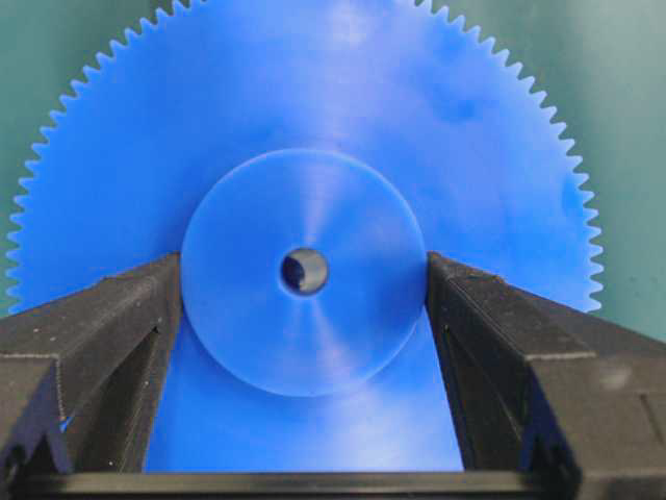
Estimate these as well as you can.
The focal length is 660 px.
Check whether the distance from the camera to the surface at (480, 419) exceeds 0.07 m. Write 1 for yes and 0 for no.
1
how far apart the surface at (169, 317) and the surface at (651, 408)
Give it in metres. Reply in plain English.
Straight-line distance, the surface at (169, 317) to the surface at (651, 408): 0.101 m.
Distance, the surface at (78, 430) to the surface at (17, 128)? Give it in metres. Use a full sentence.
distance from the surface at (78, 430) to the surface at (17, 128) is roughly 0.170 m
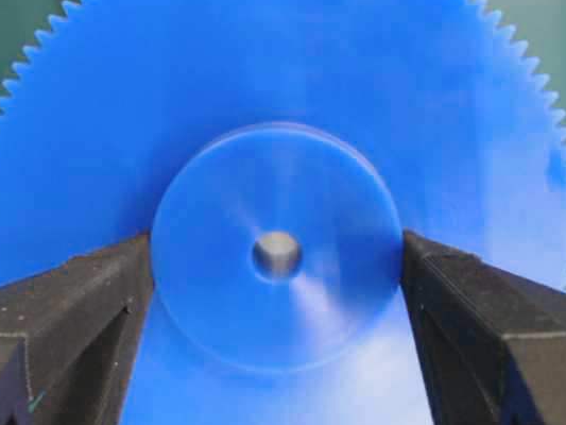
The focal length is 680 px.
Check whether the distance from the camera to the surface at (410, 353) exceeds 0.081 m. Write 1 for yes and 0 for no.
1
how far apart the surface at (419, 247) and the surface at (195, 249)
Give it in metres. Reply in plain English.
Straight-line distance, the surface at (419, 247) to the surface at (195, 249): 0.052 m.
Distance, the surface at (445, 368) to the surface at (563, 35)? Give it in metres. Use a full sentence.
distance from the surface at (445, 368) to the surface at (563, 35) is roughly 0.192 m
